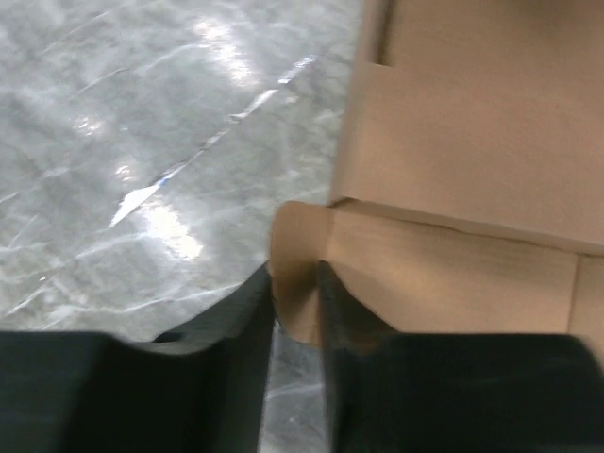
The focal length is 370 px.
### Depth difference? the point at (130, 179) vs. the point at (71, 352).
The point at (130, 179) is farther by 12.3 centimetres.

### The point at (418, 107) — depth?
It's about 9.3 centimetres away.

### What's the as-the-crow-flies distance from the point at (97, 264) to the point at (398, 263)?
Around 12.6 centimetres, point to point.

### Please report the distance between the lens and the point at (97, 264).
It's 15.5 centimetres away.

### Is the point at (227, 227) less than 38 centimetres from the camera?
Yes.

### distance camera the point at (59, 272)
15.5 centimetres from the camera.

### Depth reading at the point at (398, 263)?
It's about 15.3 centimetres away.

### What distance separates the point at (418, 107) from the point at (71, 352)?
About 8.8 centimetres apart.

